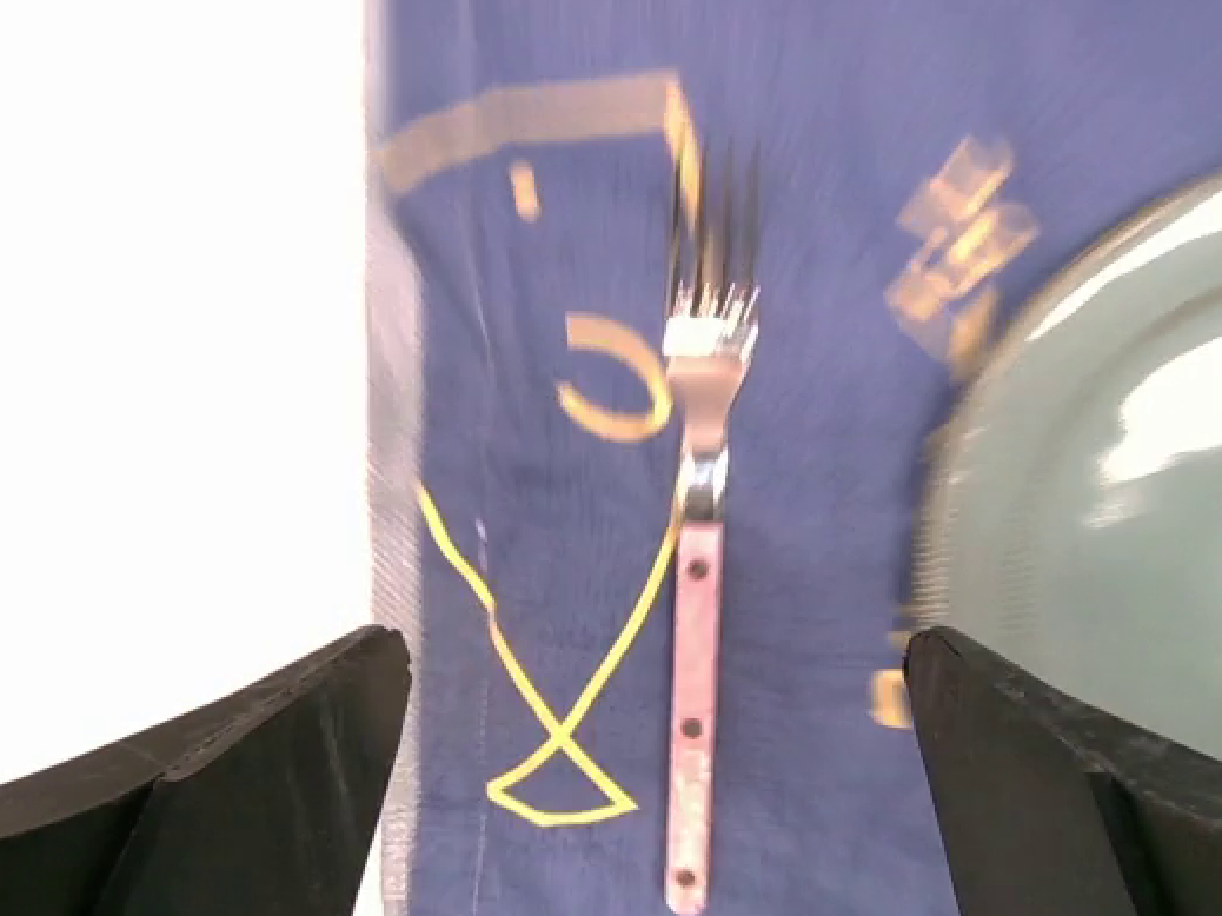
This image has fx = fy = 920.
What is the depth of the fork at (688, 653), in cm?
26.1
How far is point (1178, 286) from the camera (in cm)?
24.1
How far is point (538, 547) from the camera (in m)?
0.262
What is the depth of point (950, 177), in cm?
24.9
